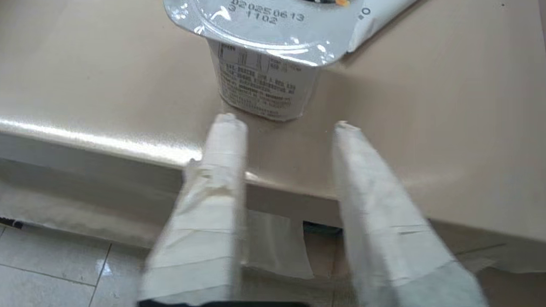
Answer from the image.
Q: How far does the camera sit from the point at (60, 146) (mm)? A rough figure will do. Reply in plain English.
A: That's 158 mm.
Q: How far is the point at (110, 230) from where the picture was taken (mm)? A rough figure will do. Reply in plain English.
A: About 622 mm.
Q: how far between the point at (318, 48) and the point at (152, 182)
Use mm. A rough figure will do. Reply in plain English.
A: Straight line: 112 mm.
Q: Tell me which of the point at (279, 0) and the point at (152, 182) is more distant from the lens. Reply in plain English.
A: The point at (152, 182) lies farther out.
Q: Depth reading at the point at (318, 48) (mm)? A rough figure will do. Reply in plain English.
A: Roughly 113 mm.
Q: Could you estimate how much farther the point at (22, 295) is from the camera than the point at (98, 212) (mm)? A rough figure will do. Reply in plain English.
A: Approximately 312 mm.
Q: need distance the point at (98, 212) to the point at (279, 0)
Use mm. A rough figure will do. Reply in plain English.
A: Close to 622 mm.
